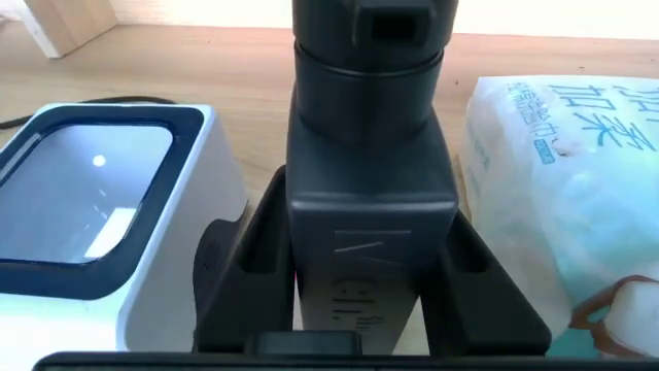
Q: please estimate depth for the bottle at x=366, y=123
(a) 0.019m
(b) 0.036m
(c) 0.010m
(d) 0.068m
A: d
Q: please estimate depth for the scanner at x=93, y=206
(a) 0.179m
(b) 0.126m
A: b
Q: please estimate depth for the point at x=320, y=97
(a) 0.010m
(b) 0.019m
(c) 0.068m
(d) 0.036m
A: c
